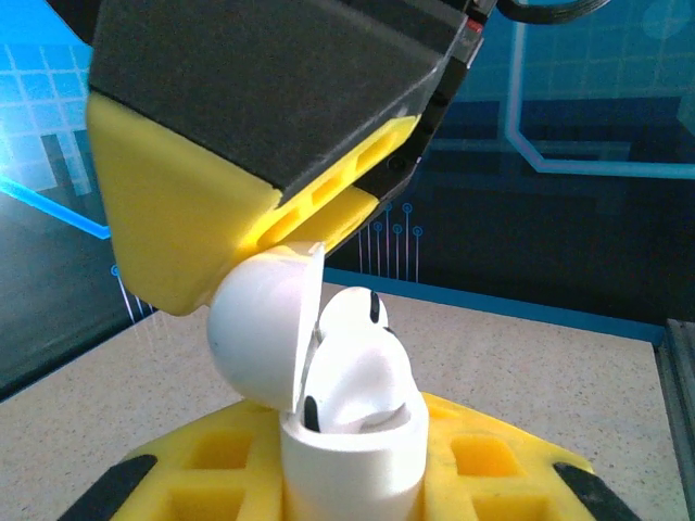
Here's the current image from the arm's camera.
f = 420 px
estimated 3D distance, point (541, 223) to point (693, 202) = 6.8in.
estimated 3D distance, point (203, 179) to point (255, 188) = 0.3in.
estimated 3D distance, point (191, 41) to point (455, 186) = 24.5in.
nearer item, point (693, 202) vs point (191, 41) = Point (191, 41).
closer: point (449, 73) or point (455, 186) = Point (449, 73).
